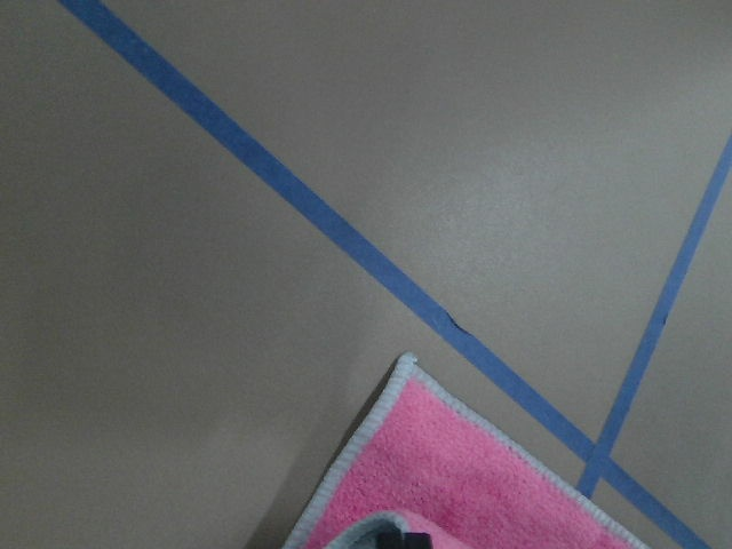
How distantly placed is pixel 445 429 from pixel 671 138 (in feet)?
0.69

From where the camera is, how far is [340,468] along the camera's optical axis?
0.649ft

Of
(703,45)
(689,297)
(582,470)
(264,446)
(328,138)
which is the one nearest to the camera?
(264,446)

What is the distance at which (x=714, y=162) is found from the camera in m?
0.30

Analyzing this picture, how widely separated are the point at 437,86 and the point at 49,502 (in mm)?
213

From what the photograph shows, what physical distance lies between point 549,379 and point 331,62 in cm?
16.7

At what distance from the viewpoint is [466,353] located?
0.739ft

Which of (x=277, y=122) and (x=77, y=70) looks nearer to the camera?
(x=77, y=70)

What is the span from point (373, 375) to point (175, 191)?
100 millimetres

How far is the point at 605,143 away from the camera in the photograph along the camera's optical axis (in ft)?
0.89

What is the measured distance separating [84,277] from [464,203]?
152 mm

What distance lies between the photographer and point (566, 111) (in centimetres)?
26.4

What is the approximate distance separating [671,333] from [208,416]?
0.23m

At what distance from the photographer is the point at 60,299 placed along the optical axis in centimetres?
16.8

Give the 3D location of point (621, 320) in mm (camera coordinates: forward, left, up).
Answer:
(263, -126, -22)

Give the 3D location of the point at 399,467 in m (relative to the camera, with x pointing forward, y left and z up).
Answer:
(0.207, -0.013, -0.074)

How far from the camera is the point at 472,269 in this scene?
231 millimetres

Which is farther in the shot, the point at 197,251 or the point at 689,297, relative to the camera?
the point at 689,297

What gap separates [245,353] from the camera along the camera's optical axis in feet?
0.62

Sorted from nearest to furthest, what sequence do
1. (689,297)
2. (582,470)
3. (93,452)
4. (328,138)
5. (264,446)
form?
(93,452) < (264,446) < (328,138) < (582,470) < (689,297)

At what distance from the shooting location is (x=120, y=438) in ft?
0.56

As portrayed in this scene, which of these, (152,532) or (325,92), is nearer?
(152,532)

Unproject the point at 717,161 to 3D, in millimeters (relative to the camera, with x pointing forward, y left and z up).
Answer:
(307, -204, 67)
